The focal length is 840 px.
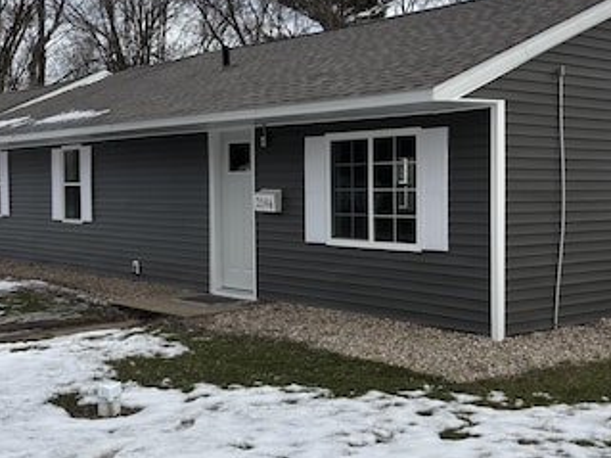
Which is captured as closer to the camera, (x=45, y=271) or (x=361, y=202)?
(x=361, y=202)

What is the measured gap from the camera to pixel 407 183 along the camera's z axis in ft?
27.7

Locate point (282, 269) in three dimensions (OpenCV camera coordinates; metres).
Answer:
(-0.26, 0.47, 10.09)

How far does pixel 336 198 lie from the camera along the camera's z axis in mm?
9253

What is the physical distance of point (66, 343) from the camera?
8.14 meters

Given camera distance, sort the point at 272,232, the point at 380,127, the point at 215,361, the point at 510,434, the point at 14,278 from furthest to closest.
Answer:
1. the point at 14,278
2. the point at 272,232
3. the point at 380,127
4. the point at 215,361
5. the point at 510,434

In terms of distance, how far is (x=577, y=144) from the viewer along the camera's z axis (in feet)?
26.7

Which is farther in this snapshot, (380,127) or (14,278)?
(14,278)

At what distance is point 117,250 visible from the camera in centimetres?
1309

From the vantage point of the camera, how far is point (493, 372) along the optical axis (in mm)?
6439

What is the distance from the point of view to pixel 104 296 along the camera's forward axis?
11247 mm

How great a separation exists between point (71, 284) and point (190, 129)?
3219 millimetres

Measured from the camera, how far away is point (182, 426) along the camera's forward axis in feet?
17.5

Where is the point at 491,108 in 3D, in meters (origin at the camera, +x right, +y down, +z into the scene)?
(1.67, -1.09, 7.44)

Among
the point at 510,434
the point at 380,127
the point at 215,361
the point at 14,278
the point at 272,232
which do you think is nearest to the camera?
the point at 510,434

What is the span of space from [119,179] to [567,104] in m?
7.26

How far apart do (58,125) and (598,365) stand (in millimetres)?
9708

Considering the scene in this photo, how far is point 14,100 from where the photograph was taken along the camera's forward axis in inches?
813

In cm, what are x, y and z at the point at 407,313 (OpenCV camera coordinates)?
(102, 85, 842)

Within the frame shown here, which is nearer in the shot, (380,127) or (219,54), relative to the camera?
(380,127)

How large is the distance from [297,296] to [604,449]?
18.4 ft

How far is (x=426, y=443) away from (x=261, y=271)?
19.0 feet

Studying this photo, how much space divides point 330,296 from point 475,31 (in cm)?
333
